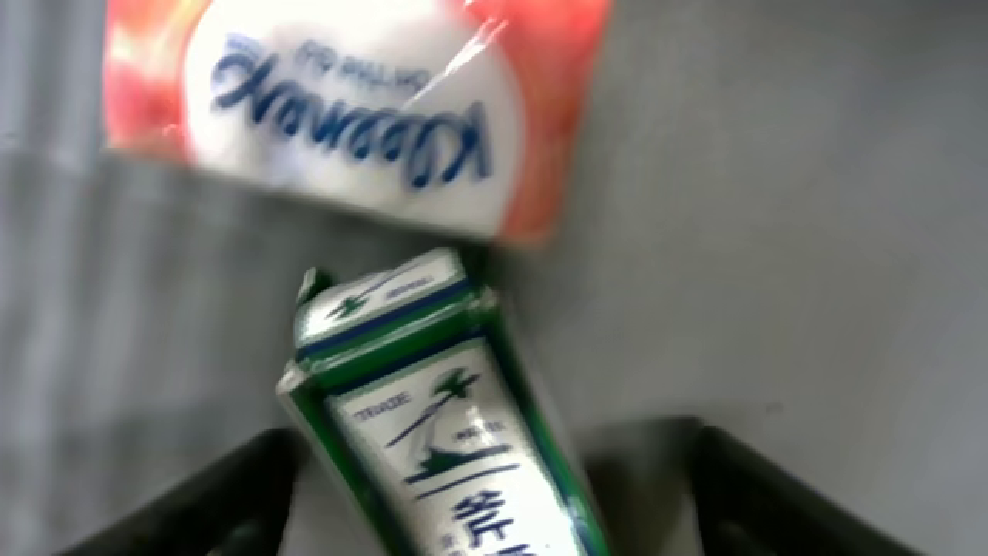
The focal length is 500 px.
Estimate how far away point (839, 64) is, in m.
0.079
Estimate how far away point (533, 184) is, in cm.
5.7
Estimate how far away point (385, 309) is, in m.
0.064
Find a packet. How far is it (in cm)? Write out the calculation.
Position in the image: (406, 391)
Opposite edges: (338, 469), (527, 380)
Size in the image = √((527 − 338)² + (469 − 380)²) = 209 px
Real size ≈ 2.8 cm
Distance = focal length × real size ÷ size in the image = 500 × 2.8 ÷ 209 = 6.7 cm
